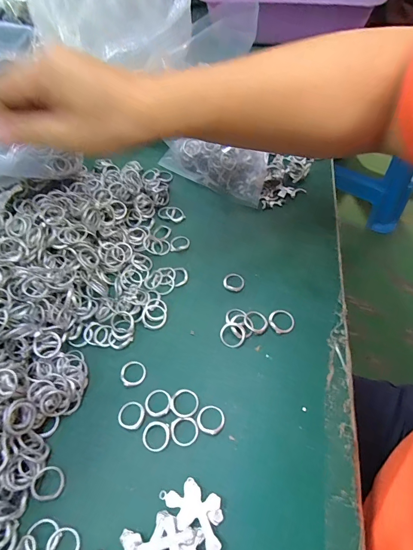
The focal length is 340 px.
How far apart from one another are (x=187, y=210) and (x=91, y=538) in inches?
12.09

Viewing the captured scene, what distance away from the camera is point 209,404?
274mm

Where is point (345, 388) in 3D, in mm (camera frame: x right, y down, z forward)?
(113, 91, 275)

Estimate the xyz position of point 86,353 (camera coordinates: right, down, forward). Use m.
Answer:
(-0.107, 0.070, 0.304)

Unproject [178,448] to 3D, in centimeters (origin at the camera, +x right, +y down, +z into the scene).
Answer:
(-2.1, 13.1, 25.7)

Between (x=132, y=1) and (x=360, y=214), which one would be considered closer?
(x=132, y=1)

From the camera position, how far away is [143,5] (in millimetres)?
409

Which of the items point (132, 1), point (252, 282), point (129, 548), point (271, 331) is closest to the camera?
point (129, 548)

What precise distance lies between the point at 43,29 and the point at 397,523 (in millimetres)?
522

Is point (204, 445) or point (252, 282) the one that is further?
point (252, 282)

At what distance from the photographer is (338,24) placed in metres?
0.541

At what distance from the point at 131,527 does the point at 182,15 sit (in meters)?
0.468

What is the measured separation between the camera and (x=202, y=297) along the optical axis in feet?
1.086

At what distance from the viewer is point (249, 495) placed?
0.786 ft

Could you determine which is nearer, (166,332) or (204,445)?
(204,445)

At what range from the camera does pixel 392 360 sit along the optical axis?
96.7cm

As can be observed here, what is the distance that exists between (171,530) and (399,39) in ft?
1.189

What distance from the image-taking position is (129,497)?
241 millimetres

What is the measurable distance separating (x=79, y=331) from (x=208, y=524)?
0.185 meters

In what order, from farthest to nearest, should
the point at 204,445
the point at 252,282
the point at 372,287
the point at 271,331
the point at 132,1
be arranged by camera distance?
the point at 372,287 → the point at 132,1 → the point at 252,282 → the point at 271,331 → the point at 204,445

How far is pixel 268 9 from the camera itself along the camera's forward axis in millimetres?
541

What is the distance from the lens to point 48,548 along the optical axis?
22.5 cm

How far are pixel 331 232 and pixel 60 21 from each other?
0.344 metres
